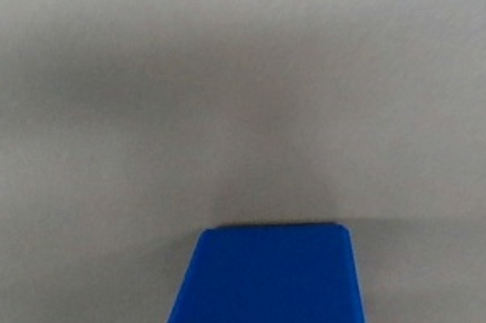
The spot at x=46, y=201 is 0.0 centimeters above the table.
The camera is 19.0 centimeters above the table.
